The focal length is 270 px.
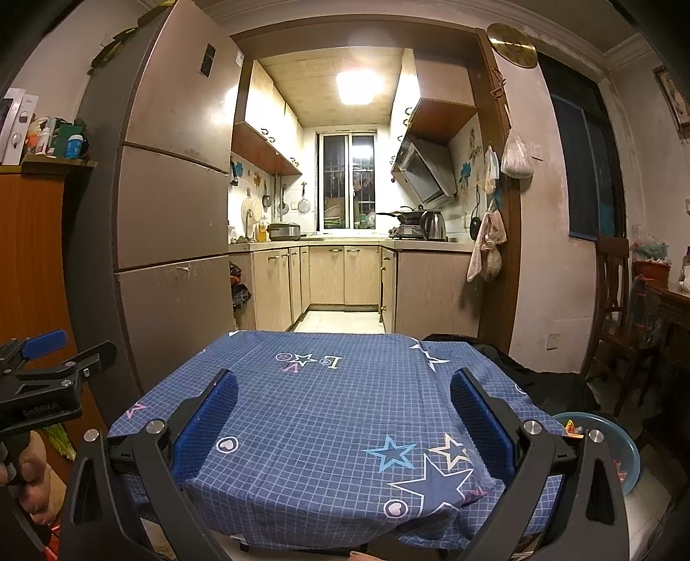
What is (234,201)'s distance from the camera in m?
2.139

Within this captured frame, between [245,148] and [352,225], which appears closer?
[245,148]

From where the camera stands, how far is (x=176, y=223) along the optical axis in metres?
0.697

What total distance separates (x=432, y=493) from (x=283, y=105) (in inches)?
115.24

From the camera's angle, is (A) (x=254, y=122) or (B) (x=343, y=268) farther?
(B) (x=343, y=268)

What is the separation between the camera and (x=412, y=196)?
9.873ft

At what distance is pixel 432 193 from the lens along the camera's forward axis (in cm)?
206.4

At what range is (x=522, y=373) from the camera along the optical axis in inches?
42.04

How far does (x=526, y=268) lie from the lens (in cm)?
103.6

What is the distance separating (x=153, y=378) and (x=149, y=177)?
582 millimetres

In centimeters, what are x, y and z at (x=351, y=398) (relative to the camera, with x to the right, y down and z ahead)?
(1.2, 19.1, 46.1)

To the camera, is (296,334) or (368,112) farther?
(368,112)

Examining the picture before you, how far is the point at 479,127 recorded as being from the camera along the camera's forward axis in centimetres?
120.6

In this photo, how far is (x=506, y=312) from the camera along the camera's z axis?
1.120 meters

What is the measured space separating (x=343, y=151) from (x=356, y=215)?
0.891 meters

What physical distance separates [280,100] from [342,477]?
276.2 cm

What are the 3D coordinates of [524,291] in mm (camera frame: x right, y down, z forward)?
(856, -15, 1057)

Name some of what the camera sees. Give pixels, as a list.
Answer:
- wooden chair [617, 302]
